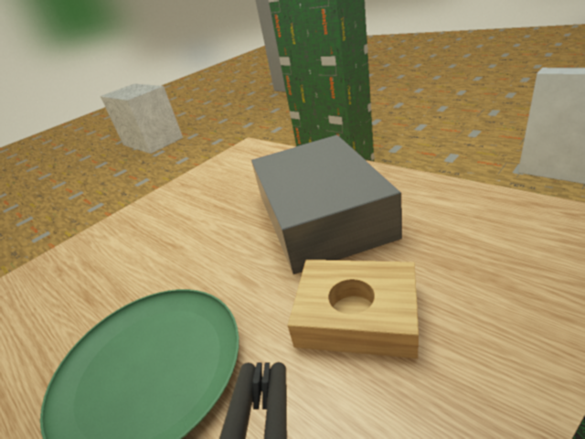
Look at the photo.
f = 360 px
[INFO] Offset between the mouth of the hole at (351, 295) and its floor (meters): 0.02 m
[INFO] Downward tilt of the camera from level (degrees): 34 deg
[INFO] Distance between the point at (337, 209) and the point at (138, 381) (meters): 0.19 m
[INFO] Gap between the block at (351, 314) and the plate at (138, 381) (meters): 0.04 m
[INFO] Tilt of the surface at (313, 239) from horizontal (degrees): 90 deg
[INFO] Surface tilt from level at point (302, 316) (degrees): 0 deg
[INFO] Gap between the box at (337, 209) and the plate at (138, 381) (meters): 0.06 m
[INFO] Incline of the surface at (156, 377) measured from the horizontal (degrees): 0 deg
